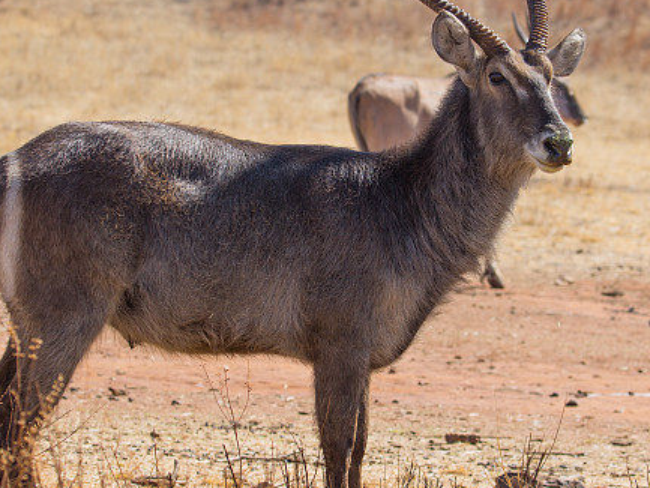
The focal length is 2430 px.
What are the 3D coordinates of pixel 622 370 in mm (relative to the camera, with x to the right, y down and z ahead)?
(2403, 1020, 19562)

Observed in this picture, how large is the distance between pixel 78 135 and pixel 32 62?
131ft

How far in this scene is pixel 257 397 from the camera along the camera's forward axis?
16723mm

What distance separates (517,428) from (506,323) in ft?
20.8

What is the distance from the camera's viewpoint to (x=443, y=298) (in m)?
11.5

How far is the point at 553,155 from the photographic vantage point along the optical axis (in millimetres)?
10983

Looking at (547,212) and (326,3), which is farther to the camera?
(326,3)

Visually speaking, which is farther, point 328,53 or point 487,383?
point 328,53

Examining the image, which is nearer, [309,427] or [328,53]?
[309,427]

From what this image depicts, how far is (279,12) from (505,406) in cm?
4739

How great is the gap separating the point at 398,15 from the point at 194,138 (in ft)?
168

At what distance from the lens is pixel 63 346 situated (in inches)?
394

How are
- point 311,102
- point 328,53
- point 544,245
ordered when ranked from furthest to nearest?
point 328,53, point 311,102, point 544,245

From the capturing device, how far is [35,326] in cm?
1009

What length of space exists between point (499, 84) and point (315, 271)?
5.26ft

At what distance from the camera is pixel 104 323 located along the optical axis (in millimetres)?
10229

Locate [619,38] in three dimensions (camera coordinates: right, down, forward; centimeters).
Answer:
(740, -517, 6080)

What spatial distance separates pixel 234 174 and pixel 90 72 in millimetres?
39050

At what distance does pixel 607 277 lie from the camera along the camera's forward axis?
2716 centimetres

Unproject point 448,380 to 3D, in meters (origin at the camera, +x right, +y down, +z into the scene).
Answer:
(0.93, 1.04, 18.38)

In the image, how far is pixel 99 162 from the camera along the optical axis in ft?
34.2

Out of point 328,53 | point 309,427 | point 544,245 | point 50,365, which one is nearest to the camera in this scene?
point 50,365

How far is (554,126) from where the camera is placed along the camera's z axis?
36.7ft
